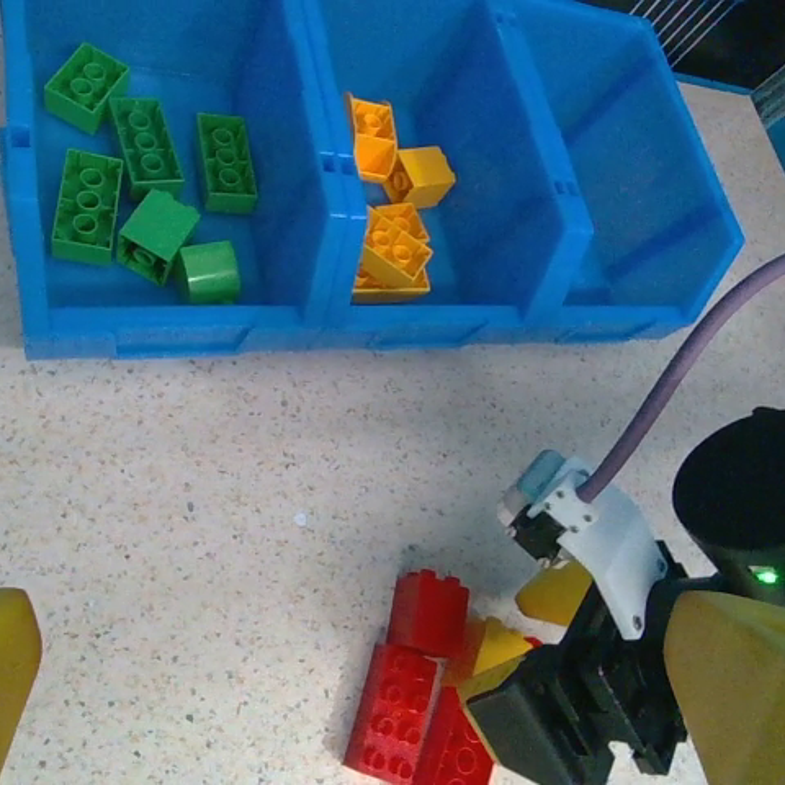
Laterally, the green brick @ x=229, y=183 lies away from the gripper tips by 8.0 centimetres left.
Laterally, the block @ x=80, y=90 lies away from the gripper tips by 17.1 centimetres left.
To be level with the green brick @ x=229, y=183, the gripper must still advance 36.1 centimetres.
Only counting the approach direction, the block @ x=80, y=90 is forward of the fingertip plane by 36.9 centimetres.
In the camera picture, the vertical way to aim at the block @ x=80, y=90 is up.
